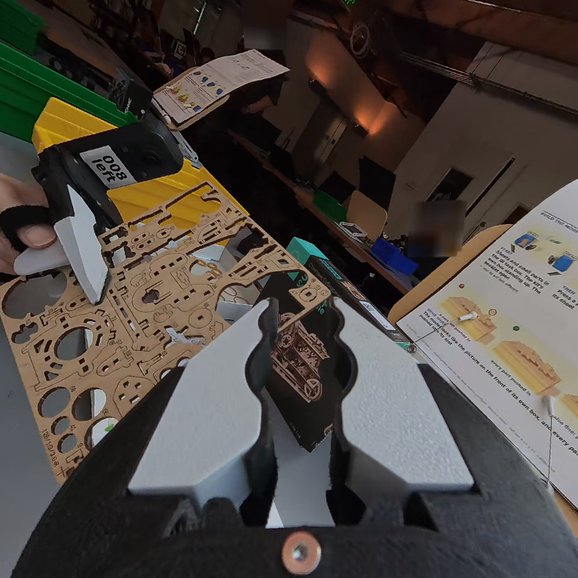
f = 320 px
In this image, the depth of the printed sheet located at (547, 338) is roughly 0.355 m.
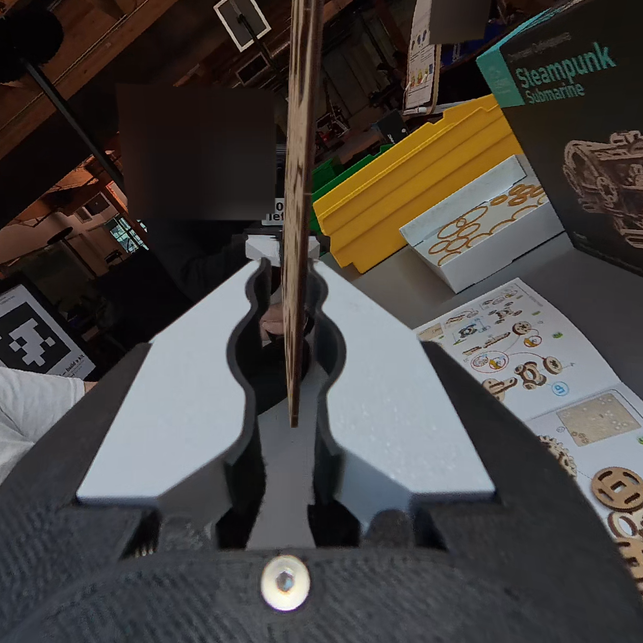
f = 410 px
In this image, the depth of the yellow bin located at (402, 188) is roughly 0.550 m.
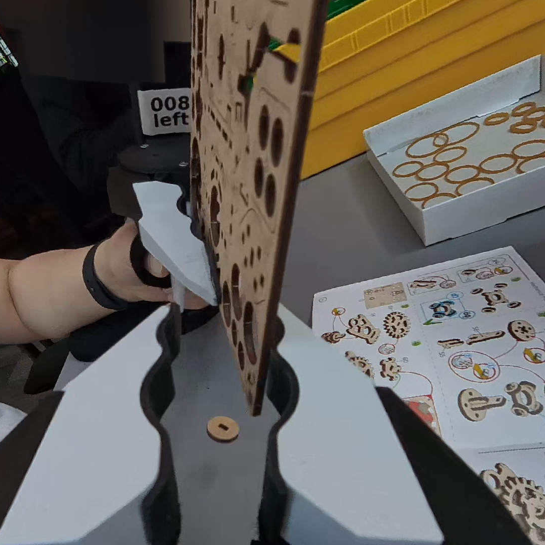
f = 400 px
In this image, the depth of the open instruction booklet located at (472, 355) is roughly 0.235 m.
